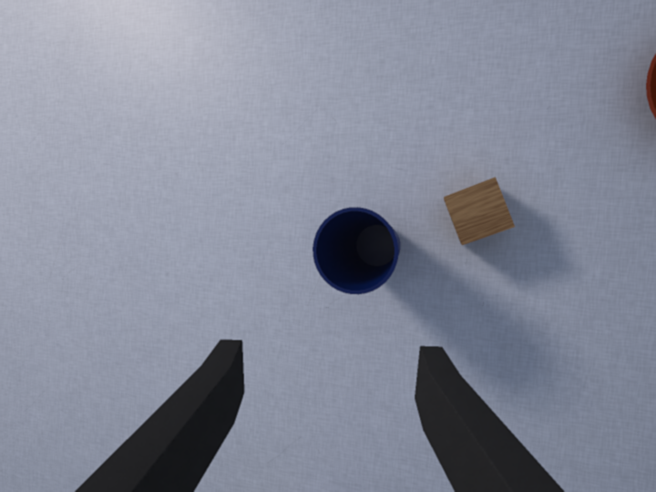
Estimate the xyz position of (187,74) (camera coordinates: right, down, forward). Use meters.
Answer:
(-0.160, -0.195, 0.487)

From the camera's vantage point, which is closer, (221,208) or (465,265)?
(465,265)

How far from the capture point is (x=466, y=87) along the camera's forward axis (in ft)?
1.33

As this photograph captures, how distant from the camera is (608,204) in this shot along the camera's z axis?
37.8cm

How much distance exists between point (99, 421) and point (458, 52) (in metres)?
0.59

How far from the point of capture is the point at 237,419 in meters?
0.49

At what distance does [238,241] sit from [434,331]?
0.756 ft

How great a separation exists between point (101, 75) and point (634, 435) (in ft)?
2.22

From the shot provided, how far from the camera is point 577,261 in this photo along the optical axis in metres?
0.39

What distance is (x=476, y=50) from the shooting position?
403 mm

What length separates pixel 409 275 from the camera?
1.404 feet

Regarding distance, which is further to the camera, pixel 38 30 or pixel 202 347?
pixel 38 30

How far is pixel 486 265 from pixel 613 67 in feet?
0.67

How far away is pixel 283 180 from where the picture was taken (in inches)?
18.11

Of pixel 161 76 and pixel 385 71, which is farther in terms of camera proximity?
pixel 161 76

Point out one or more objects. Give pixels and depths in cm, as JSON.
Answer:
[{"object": "cup", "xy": [355, 251], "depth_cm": 43.3}, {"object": "cube", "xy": [478, 211], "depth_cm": 36.5}]

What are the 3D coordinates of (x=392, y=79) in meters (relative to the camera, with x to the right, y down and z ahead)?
(0.064, -0.165, 0.425)

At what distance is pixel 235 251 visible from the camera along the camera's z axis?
18.86 inches
